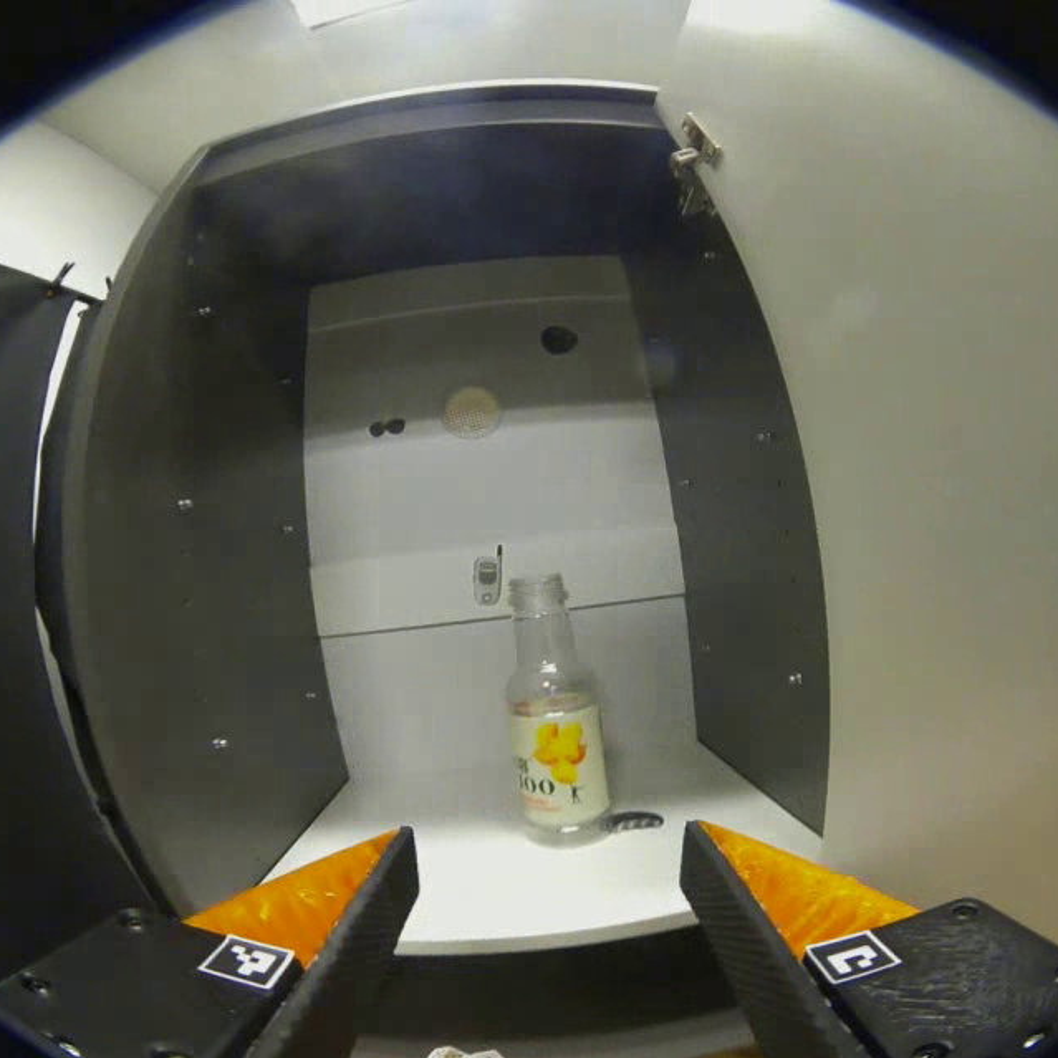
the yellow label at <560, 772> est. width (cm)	6
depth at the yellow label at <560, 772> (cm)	31
